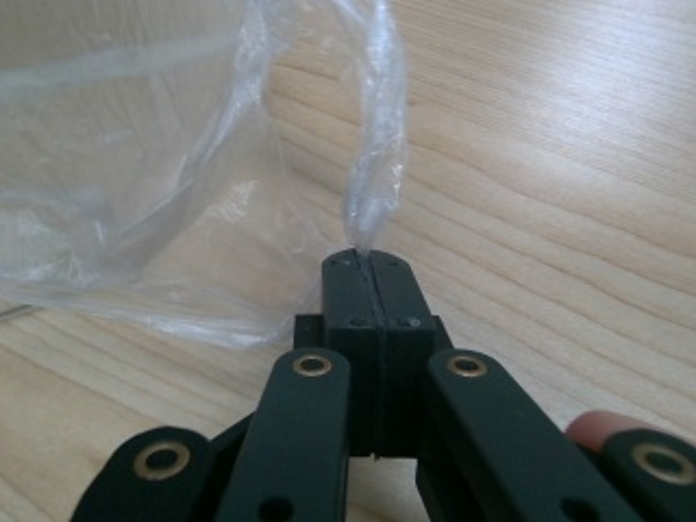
Please tell me the depth of pixel (16, 114) as seen from the camera. Use cm. Just the number.
13.2
Please tell me the depth of pixel (651, 159) as seen from the camera. Use cm. Just the number.
14.6
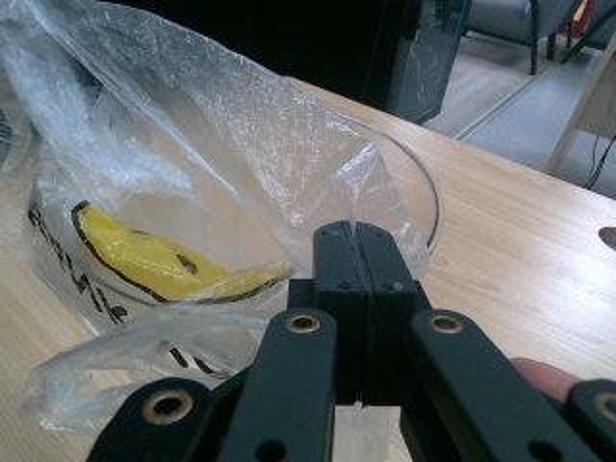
Please tell me the depth of pixel (522, 70) as seen from the camera. Use cm. Just the number.
294.8
Please tell me the depth of pixel (158, 187) as seen from the camera. Use cm. Just the number.
17.7
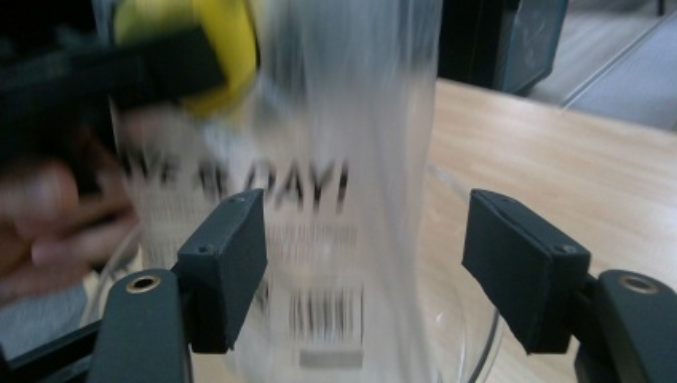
Please tell me the depth of pixel (160, 316) as seen from the camera. Use cm. Just the number.
5.4
Please tell me the depth of pixel (23, 150) as seen from the camera. Use cm. Just the number.
11.1
